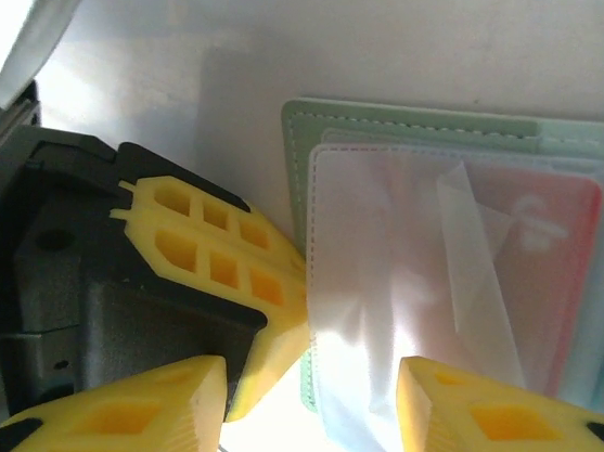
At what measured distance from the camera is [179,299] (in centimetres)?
8.2

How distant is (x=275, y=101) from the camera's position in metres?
0.11

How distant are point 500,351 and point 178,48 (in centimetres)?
11.9

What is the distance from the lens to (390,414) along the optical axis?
12.3cm

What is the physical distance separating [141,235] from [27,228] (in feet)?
0.07

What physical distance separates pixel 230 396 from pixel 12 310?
50 mm

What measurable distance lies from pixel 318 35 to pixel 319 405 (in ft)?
0.36

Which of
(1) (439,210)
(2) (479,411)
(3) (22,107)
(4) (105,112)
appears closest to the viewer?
(2) (479,411)

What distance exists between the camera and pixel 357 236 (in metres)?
0.11

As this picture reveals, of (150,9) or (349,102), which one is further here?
(150,9)

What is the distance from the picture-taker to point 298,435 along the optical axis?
0.561ft

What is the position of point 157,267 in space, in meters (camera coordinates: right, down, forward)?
(-0.028, 0.008, 0.084)

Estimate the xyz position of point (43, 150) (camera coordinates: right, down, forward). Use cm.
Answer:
(-5.6, -1.6, 9.2)

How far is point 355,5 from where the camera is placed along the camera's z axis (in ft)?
0.29

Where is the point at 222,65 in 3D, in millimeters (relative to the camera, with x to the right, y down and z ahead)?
(-22, -45, 118)

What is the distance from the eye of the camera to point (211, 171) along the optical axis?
0.14m

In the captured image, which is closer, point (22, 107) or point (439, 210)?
point (439, 210)

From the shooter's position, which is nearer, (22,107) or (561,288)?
(561,288)

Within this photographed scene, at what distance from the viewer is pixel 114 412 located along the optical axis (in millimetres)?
72

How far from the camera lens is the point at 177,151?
145 mm

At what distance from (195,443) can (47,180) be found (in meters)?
0.06

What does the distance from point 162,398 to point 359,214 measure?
59mm

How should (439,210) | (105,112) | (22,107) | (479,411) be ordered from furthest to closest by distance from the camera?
(105,112), (22,107), (439,210), (479,411)
